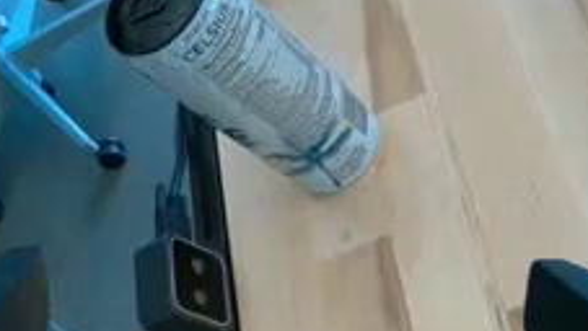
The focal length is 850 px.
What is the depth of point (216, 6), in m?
0.347
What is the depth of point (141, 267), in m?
0.448
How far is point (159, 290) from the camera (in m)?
0.434
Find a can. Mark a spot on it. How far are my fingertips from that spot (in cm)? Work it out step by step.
Where the fingertips would meet: pixel (308, 291), depth: about 10.9 cm
Can: pixel (192, 29), depth: about 34.3 cm
Forward = object depth - fingertip depth = 34.3 - 10.9 = 23.4 cm
Right of the fingertips: about -2.4 cm
Down from the fingertips: about -6.7 cm
Distance = sqrt(forward^2 + right^2 + down^2) = sqrt(23.4^2 + (-2.4)^2 + (-6.7)^2) = 24.5 cm
